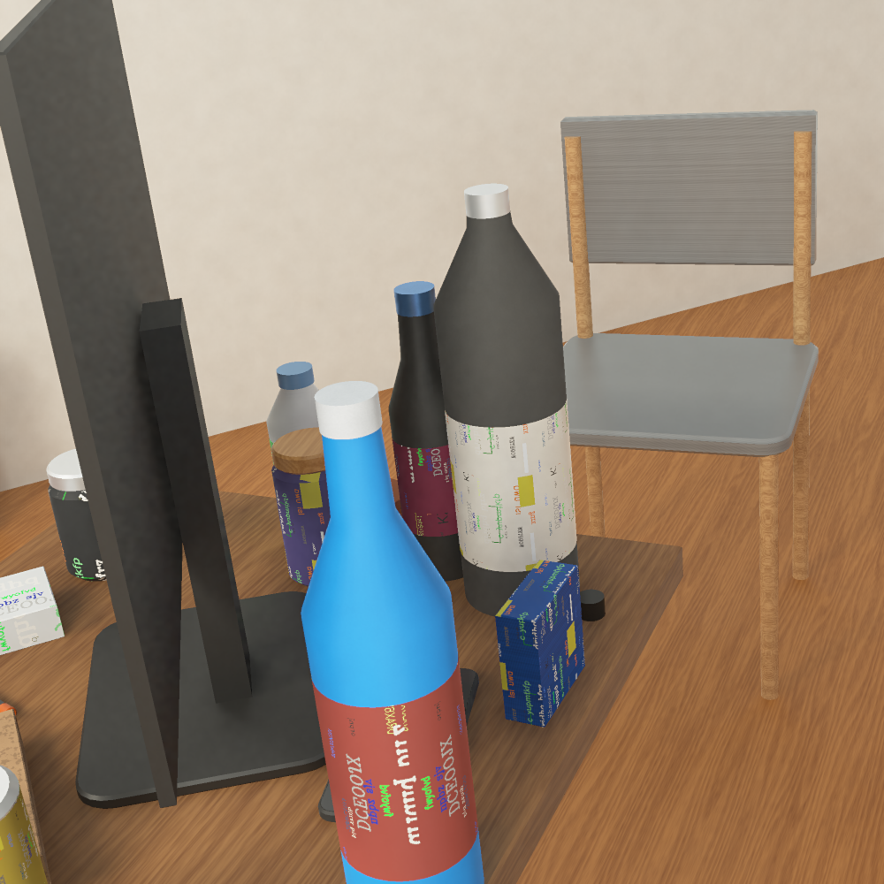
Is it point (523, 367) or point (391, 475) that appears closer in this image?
point (523, 367)

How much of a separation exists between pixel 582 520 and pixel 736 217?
777mm

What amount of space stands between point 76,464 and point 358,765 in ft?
1.670

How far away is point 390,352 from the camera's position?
3.544 m

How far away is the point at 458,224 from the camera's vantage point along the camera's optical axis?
3.501m

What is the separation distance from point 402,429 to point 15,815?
435mm

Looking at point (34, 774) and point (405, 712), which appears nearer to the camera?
point (405, 712)

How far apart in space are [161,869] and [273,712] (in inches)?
5.68

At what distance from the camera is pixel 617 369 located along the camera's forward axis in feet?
7.608

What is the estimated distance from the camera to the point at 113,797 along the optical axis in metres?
0.857

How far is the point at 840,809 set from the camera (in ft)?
6.407

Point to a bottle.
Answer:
(504, 405)

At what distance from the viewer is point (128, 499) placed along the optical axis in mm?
660

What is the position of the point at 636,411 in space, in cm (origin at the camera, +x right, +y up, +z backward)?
(30.5, 4.8, -215.1)

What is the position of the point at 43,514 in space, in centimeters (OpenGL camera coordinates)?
(-89.8, -16.3, -310.5)

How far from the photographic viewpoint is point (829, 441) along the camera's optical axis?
303.0 centimetres

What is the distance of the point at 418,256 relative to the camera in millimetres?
3485

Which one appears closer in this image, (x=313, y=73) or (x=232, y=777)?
(x=232, y=777)
